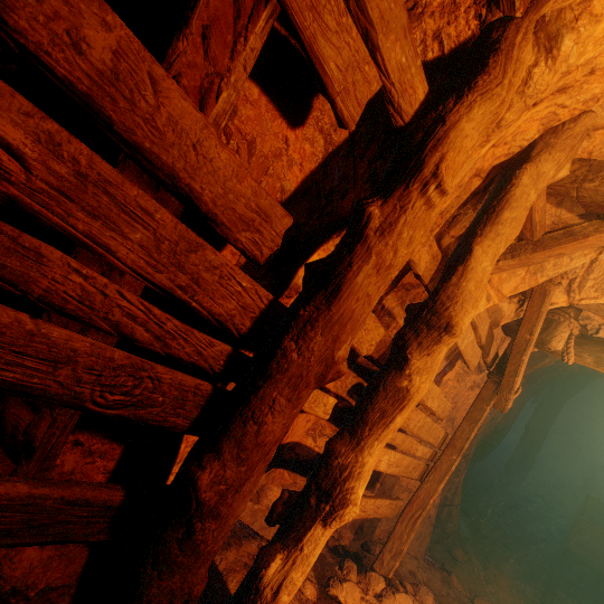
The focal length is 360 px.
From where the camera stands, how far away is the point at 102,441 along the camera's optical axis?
1.54 m

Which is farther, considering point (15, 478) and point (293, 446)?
point (293, 446)

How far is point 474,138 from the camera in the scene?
178 centimetres

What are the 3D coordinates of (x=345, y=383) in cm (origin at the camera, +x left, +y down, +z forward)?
(-43, 80, 347)

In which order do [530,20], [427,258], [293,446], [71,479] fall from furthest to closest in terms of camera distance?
[293,446], [427,258], [530,20], [71,479]

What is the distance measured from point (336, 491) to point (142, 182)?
82.0 inches

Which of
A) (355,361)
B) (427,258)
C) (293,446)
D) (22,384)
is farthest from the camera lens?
(293,446)

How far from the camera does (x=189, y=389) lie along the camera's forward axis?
1.51m

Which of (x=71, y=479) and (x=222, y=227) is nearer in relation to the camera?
(x=222, y=227)

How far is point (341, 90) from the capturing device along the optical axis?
146cm

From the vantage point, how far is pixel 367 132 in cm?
194

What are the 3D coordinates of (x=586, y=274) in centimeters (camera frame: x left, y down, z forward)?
(-305, -29, 376)

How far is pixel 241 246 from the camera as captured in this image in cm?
142

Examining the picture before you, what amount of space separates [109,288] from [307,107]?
118 centimetres

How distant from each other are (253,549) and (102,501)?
2.35 m

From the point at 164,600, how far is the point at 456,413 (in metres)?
5.42

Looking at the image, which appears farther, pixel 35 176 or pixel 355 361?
pixel 355 361

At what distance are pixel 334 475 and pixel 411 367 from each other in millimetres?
877

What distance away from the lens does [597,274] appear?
3.69 meters

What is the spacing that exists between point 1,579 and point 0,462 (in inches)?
18.0

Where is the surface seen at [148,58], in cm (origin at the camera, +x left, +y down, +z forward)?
(42, -66, 101)

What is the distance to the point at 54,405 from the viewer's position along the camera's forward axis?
1.20 metres

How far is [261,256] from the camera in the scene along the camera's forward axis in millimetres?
1490
